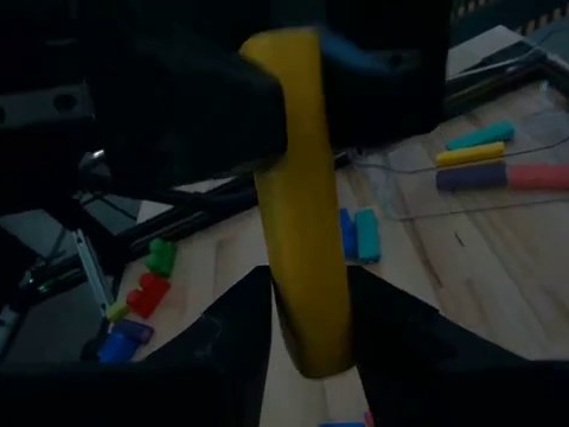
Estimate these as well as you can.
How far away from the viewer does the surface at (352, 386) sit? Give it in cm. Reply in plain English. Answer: 37.6 centimeters from the camera.
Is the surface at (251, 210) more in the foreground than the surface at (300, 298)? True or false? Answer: False
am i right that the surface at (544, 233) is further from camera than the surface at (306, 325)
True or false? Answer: True
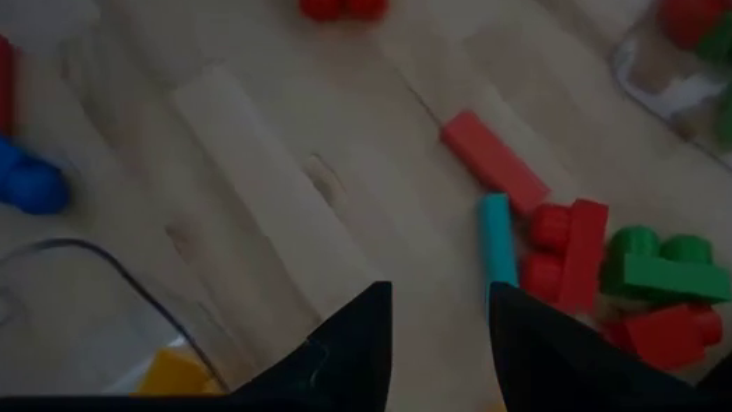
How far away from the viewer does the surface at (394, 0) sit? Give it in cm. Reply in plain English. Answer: 32.8 centimeters from the camera.
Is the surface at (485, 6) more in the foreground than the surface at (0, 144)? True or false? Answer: False
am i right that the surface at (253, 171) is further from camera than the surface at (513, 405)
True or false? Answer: True
